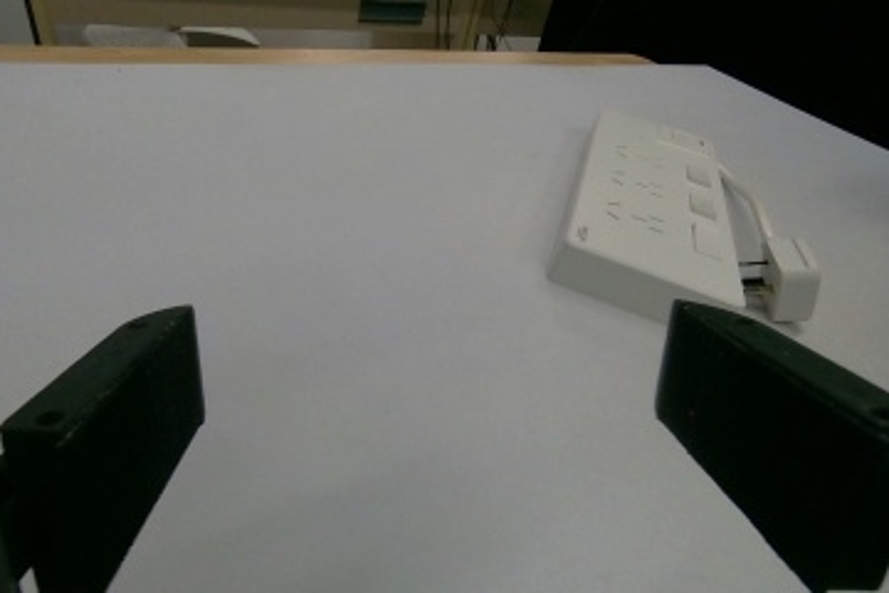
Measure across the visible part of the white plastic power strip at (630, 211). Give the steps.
Physical size: about 8.5 cm
Endpoints: (575, 193), (732, 246)
Size in pixels = sqrt((732 - 575)^2 + (246 - 193)^2) = 166 px
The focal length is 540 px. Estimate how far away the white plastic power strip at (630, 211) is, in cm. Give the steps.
Distance from the camera = focal length * physical size / size in pixels = 540 * 8.5 / 166 = 27.7 cm
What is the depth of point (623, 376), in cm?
23.1
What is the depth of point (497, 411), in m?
0.206
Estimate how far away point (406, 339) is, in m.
0.227
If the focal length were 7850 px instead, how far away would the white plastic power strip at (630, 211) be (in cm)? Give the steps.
Distance from the camera = focal length * physical size / size in pixels = 7850 * 8.5 / 166 = 402.0 cm
